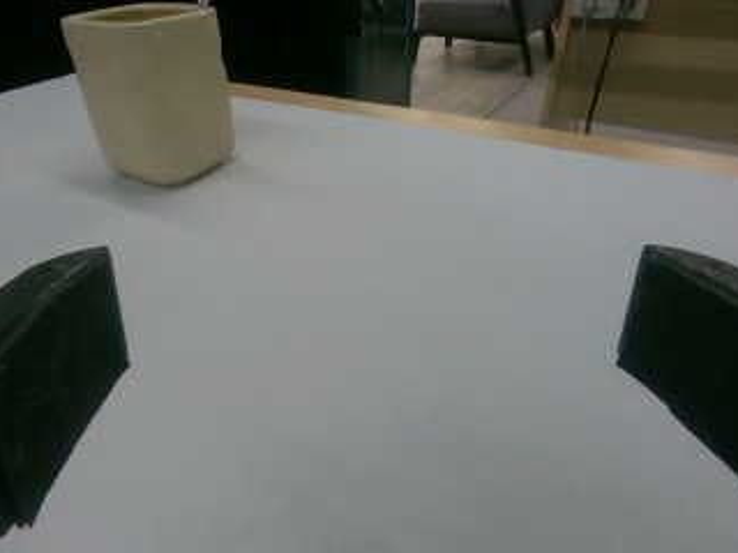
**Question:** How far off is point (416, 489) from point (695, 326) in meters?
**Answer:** Approximately 0.113 m.

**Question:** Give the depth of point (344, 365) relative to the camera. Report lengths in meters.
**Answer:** 0.213 m, roughly.

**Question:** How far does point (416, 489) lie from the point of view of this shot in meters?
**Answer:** About 0.166 m from the camera.

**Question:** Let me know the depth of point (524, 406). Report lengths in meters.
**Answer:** Somewhere near 0.194 m.

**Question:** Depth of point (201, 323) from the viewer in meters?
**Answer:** Its depth is about 0.234 m.

